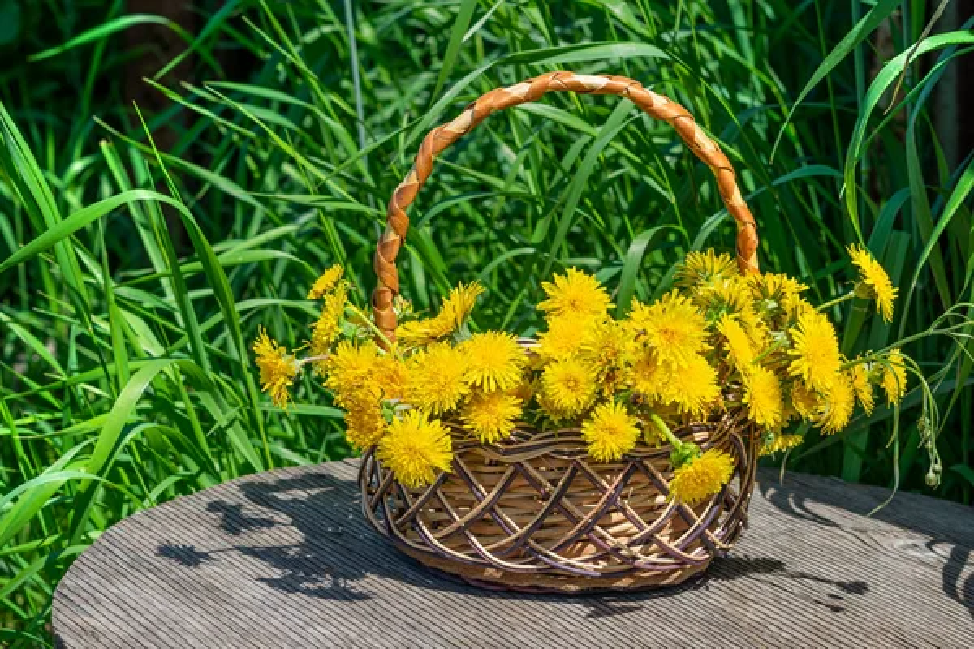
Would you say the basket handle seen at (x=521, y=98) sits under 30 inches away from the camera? No
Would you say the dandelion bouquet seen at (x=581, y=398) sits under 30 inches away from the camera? No
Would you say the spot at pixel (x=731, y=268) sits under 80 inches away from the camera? Yes
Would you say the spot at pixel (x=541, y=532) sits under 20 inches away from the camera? No
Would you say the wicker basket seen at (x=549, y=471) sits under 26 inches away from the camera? No
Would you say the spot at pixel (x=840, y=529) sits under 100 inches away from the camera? Yes
